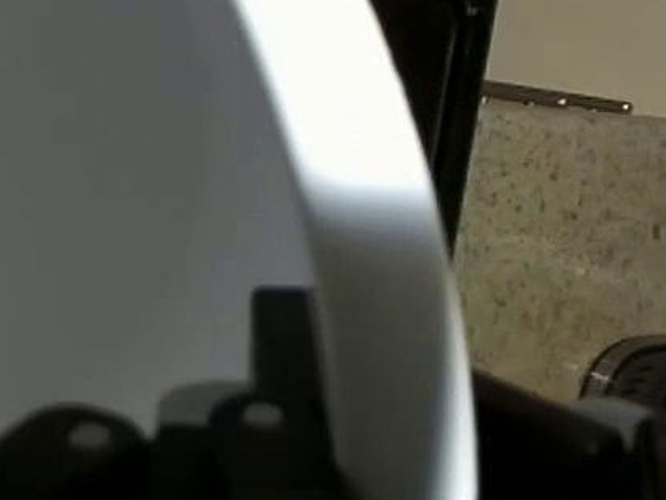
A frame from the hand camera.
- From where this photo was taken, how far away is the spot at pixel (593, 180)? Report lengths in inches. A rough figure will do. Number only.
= 39
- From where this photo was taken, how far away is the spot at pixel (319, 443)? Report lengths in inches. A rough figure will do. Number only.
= 4
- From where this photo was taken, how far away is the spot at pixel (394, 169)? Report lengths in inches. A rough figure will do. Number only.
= 5
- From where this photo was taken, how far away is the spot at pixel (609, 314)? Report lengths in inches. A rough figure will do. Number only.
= 40
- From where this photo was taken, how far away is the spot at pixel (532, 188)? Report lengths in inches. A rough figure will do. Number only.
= 38
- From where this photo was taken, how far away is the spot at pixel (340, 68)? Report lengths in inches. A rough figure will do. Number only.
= 4
